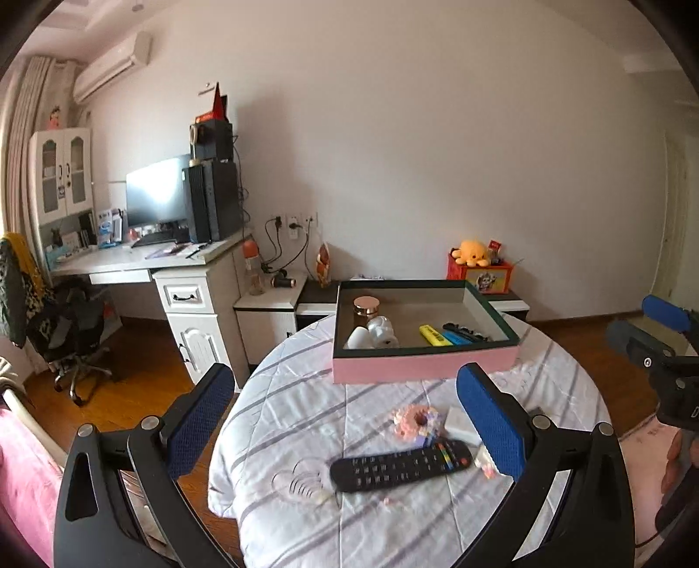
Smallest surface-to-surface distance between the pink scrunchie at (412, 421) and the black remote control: 10 millimeters
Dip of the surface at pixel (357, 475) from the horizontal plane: 4 deg
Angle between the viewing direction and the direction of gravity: 66 deg
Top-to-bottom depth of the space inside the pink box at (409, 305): 48 millimeters
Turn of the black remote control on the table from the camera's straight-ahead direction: 80 deg
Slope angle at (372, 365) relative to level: 86 deg
